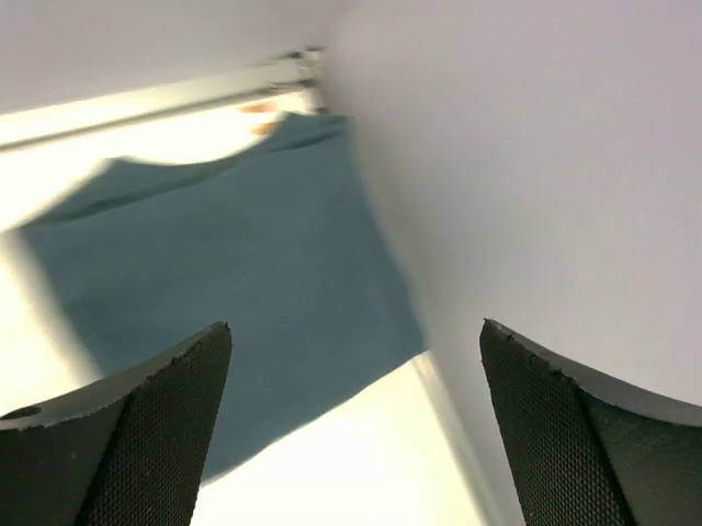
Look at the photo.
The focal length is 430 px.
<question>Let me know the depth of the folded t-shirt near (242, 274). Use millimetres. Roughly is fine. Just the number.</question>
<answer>342</answer>
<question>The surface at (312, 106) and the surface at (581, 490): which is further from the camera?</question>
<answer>surface at (312, 106)</answer>
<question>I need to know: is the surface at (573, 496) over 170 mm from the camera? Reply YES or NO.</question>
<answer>NO</answer>
